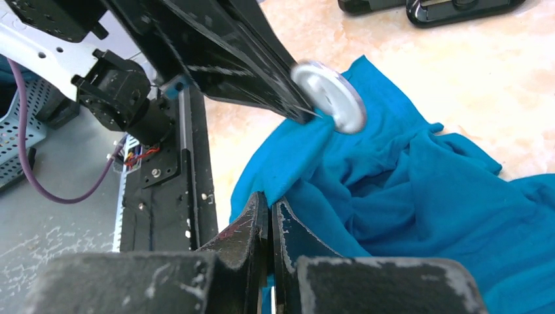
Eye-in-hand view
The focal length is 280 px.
point (480,46) z distance from camera - 345mm
point (468,237) depth from viewpoint - 227mm
closer to viewer point (510,30) vs point (170,125) - point (510,30)
point (468,237) → point (170,125) length - 428mm
estimated depth of point (48,170) - 567mm
estimated depth of point (68,210) - 478mm
depth of point (52,69) - 333mm
